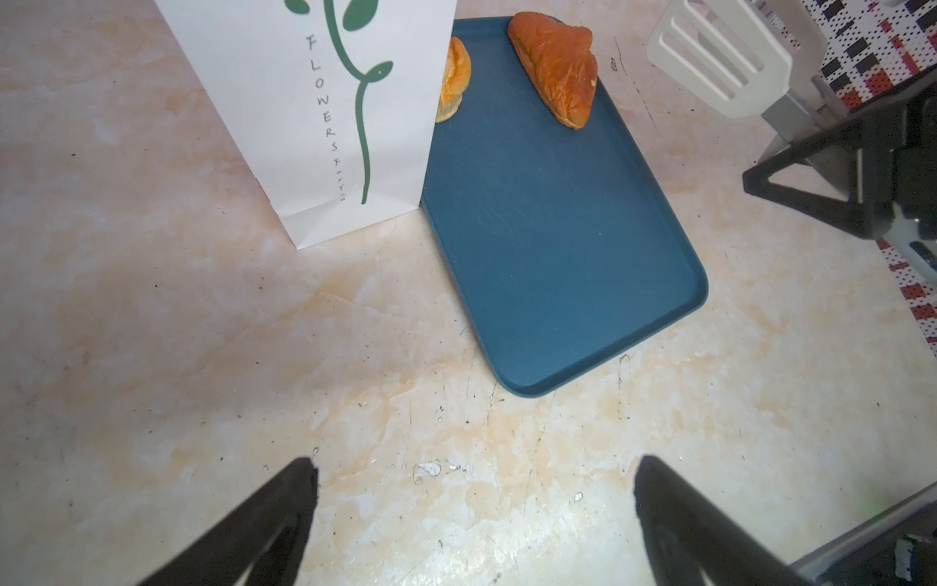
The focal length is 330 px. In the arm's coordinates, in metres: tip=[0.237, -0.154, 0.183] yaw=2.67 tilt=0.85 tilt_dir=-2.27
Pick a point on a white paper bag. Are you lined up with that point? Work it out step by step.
White paper bag: at (313, 101)
Where the gripper would land, going straight down: (416, 444)
Error right in the image ~ -0.070 m
Error up in the image ~ 0.151 m
Image right, in the arm's axes = (cos(yaw), sin(yaw)) = (cos(2.67), sin(2.67)) = (-0.891, 0.454)
Image up, in the arm's axes = (-sin(yaw), cos(yaw)) = (-0.454, -0.891)
Move = error right * image right + error up * image up = -0.070 * (-0.891, 0.454) + 0.151 * (-0.454, -0.891) = (-0.006, -0.166) m
Goal = tip + move = (0.237, -0.154) + (-0.006, -0.166) = (0.231, -0.320) m
Distance to move = sqrt((-0.006)**2 + (-0.166)**2) = 0.166 m
Lined up (within 0.02 m)? 0.166 >= 0.02, so no
